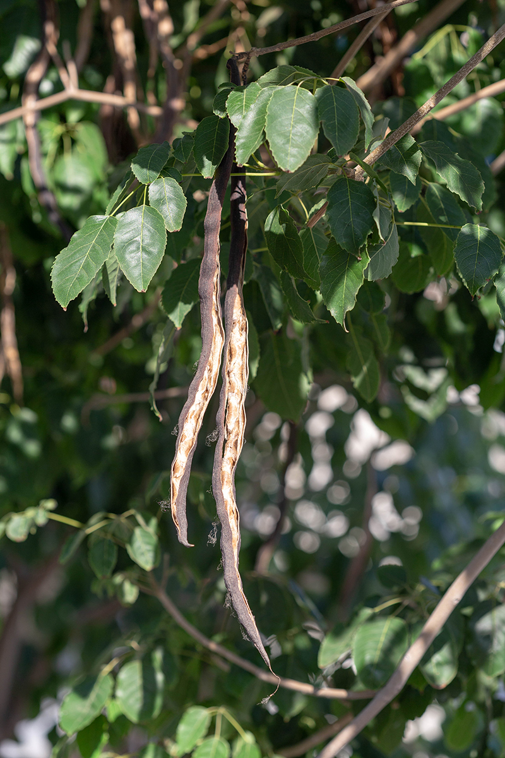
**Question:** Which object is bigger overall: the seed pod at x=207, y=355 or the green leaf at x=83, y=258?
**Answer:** the seed pod

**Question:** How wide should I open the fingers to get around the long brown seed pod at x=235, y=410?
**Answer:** 0.6 inches

